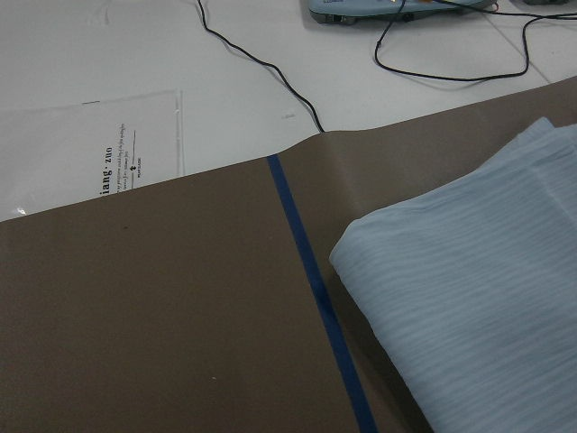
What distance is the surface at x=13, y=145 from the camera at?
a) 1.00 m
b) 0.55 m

b

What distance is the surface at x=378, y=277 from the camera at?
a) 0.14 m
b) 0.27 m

b

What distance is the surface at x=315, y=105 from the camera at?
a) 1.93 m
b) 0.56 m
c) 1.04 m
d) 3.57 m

b

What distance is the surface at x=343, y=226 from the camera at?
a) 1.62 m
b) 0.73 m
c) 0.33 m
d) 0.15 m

c

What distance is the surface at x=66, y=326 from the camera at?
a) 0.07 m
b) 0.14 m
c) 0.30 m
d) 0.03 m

c

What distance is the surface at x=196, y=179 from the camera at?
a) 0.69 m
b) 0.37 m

b

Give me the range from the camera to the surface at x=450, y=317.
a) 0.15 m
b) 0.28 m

b

